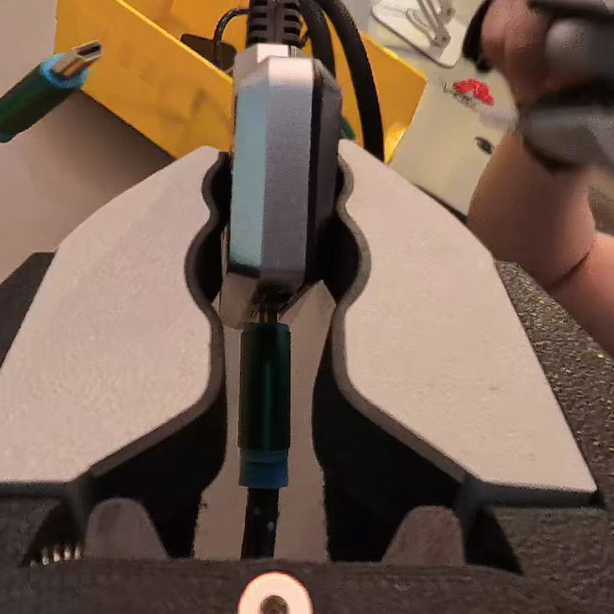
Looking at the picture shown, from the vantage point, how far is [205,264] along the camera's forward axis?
9.8cm

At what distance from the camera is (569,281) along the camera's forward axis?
1.618 feet

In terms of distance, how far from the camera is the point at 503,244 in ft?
1.573

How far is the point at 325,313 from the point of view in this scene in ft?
1.552

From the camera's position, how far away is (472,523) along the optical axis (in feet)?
0.226

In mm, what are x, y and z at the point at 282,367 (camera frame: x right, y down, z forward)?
(-5, 10, 123)

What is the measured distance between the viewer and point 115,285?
0.088 metres

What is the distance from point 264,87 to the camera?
0.094 metres

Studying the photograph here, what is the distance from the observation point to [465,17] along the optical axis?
1137 mm

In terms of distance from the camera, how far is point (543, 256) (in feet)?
1.550
